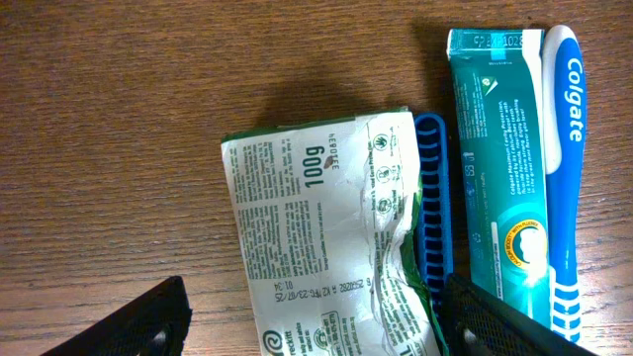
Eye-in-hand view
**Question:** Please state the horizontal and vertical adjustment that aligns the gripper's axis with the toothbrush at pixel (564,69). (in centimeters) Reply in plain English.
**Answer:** The in-plane displacement from the gripper axis to the toothbrush at pixel (564,69) amounts to 8.0 cm right and 5.9 cm up.

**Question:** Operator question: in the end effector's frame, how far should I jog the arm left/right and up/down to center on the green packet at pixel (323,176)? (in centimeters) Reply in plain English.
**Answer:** Aligning the claw with the green packet at pixel (323,176) in the gripper frame takes 0.3 cm right and 3.5 cm up.

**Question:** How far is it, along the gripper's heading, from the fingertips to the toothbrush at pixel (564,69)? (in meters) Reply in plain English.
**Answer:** Counting only the direction the gripper points, the toothbrush at pixel (564,69) is ahead of the jaw tips by 0.037 m.

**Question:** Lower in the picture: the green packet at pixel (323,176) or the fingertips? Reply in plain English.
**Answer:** The fingertips are lower in the picture.

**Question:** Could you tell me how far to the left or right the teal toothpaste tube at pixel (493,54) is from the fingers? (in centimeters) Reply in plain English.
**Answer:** The lateral move that lines the hand up with the teal toothpaste tube at pixel (493,54) is 5.8 cm right.

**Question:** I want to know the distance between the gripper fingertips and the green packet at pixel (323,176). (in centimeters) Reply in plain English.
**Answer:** Distance from the claw tips to the green packet at pixel (323,176) is estimated at 3.5 cm.

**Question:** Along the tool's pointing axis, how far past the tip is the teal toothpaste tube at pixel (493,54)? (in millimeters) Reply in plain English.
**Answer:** To be level with the teal toothpaste tube at pixel (493,54), the gripper must still advance 41 mm.

